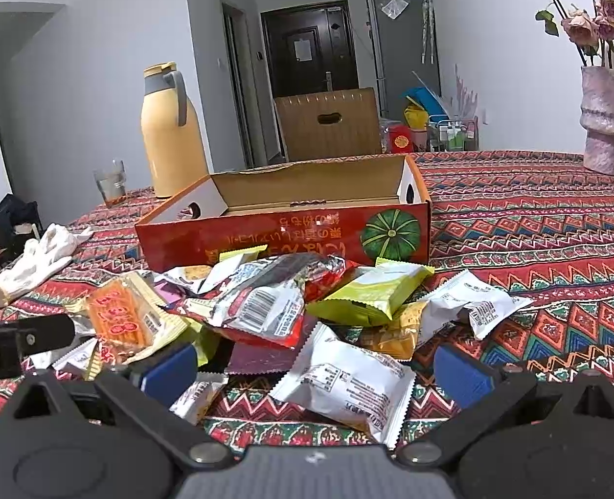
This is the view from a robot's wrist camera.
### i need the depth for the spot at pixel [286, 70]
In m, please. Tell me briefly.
Estimated at 4.56 meters.

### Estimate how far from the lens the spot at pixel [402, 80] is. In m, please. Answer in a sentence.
The camera is 2.86 meters from the spot at pixel [402, 80].

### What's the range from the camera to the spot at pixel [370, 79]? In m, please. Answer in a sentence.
Its depth is about 4.48 meters.

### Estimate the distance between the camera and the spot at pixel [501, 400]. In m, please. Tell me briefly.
About 0.07 meters from the camera.

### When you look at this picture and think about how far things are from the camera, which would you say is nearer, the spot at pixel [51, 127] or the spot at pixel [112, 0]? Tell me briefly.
Looks like the spot at pixel [112, 0].

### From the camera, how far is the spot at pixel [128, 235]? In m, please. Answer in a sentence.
It's 0.59 meters away.

